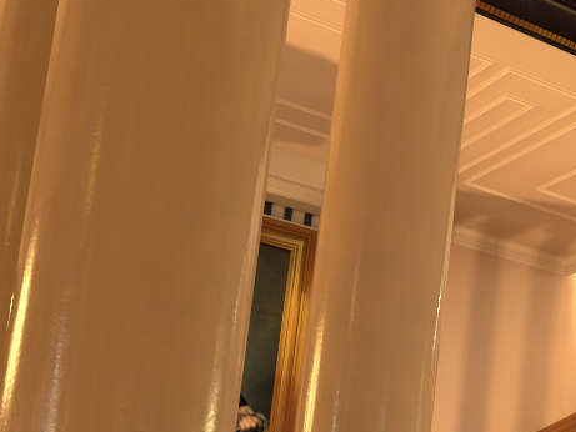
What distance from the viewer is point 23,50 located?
257cm

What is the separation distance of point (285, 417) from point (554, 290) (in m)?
4.13

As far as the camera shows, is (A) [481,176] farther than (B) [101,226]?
Yes

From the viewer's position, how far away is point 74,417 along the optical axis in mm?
1532

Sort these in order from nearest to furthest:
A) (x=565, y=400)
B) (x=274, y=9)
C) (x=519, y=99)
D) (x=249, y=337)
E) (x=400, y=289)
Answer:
(x=274, y=9), (x=400, y=289), (x=519, y=99), (x=249, y=337), (x=565, y=400)

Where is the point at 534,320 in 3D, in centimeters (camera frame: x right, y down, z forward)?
(298, 121, 1313)

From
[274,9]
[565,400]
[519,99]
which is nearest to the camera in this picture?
[274,9]

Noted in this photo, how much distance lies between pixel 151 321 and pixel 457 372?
11.2 m

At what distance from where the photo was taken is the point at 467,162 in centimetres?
1120

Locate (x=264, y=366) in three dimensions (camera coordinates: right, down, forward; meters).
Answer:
(-0.25, 1.52, 11.29)

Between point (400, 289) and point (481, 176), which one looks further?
point (481, 176)

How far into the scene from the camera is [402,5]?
2972mm

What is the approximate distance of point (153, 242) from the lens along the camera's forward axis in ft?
5.31

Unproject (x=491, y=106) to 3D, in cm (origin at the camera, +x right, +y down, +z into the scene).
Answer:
(178, -97, 992)

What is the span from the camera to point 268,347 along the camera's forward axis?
11358 mm

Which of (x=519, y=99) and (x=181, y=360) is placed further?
(x=519, y=99)

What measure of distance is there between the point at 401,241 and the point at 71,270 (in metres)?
1.29

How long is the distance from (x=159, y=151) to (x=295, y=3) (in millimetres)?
7418

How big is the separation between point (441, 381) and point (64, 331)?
11130 mm

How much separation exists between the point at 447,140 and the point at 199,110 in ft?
4.37

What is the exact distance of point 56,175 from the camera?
1.69m

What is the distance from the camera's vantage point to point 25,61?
2.55 metres

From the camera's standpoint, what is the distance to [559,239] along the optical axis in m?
12.9
